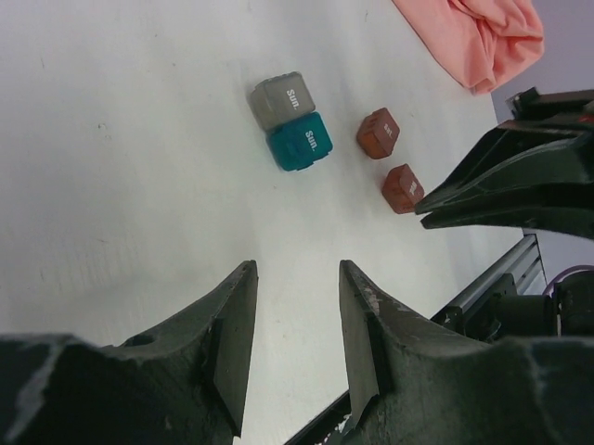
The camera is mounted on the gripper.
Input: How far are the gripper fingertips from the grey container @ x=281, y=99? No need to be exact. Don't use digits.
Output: twelve centimetres
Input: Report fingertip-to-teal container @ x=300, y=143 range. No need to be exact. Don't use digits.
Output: ten centimetres
